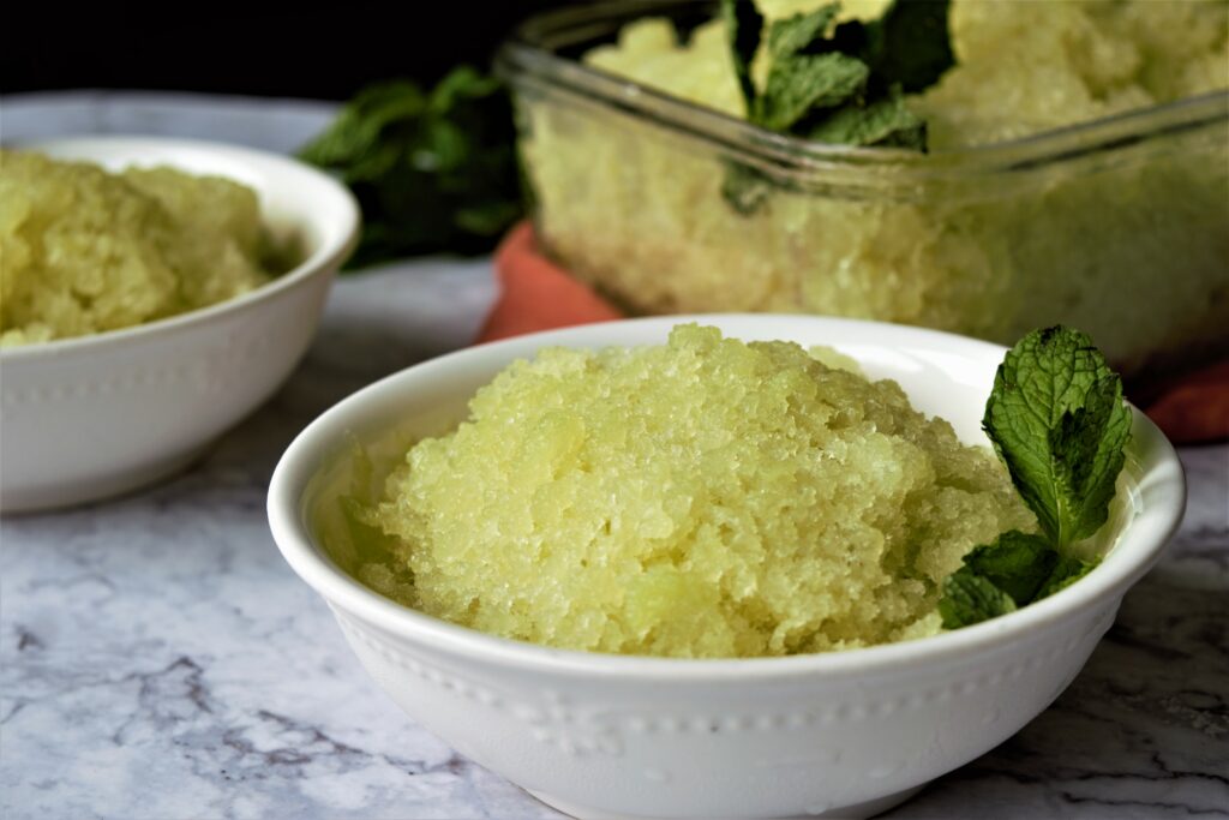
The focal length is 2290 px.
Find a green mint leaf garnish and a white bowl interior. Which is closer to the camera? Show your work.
Green mint leaf garnish: at (1044, 468), depth ≈ 36.4 cm
White bowl interior: at (871, 346), depth ≈ 42.0 cm
Depths: 36.4 < 42.0
Closer to the camera: green mint leaf garnish
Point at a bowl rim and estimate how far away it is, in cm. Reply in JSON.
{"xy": [699, 670], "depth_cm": 31.8}
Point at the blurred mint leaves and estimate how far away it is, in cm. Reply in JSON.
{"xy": [426, 166], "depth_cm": 64.3}
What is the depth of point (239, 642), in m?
0.42
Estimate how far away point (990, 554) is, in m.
0.35
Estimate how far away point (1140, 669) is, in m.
0.40
